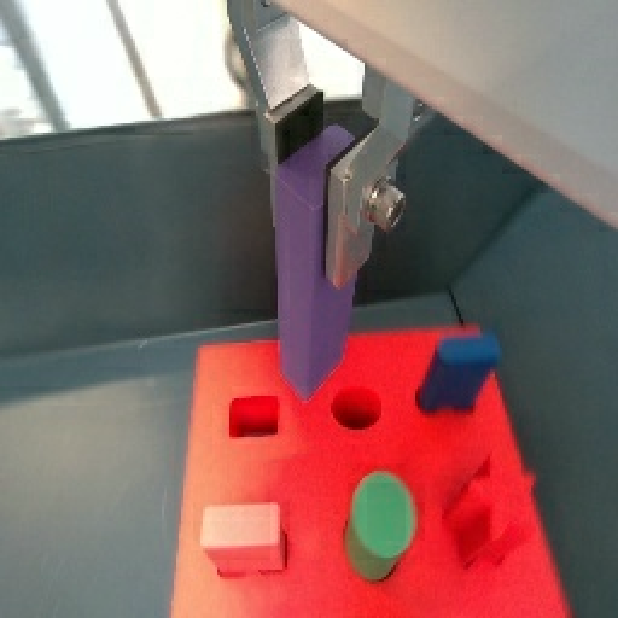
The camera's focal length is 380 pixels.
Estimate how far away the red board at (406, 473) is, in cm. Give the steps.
True span ≈ 23.0 cm
Opposite edges: (187, 473), (525, 473)
Span in pixels = 525 - 187 = 338 px
Depth = focal length * true span / span in pixels = 380 * 23.0 / 338 = 25.9 cm
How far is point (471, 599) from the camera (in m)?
0.22
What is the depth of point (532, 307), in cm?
31.8
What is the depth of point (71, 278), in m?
0.33
